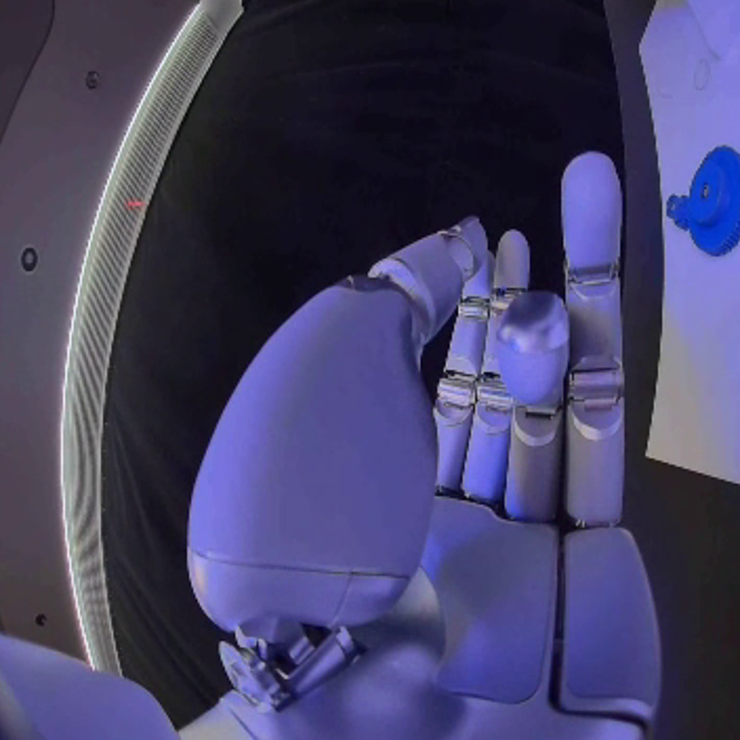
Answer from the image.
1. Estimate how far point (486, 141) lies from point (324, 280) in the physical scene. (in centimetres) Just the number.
42.3
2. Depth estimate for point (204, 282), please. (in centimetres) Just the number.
79.6
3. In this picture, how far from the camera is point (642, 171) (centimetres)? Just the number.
17.7
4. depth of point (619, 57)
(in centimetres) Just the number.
18.8
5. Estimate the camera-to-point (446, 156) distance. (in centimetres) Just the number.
51.4
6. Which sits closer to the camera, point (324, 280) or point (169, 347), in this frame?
point (324, 280)
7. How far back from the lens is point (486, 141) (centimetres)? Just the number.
48.0
